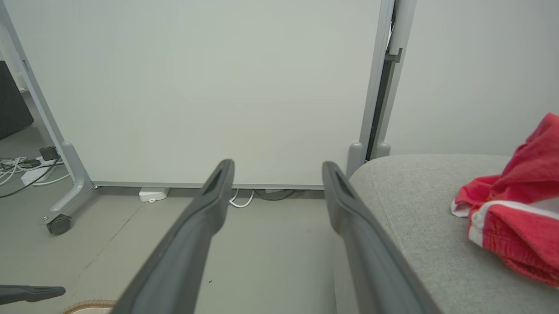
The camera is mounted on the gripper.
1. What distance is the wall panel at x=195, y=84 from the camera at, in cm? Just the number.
61.0
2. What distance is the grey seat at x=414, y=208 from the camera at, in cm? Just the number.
27.8
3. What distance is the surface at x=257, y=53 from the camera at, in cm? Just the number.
56.1
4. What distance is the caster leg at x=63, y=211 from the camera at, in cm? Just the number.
70.6
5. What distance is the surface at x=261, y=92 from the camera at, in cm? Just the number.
61.0
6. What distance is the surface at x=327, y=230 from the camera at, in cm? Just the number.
68.7
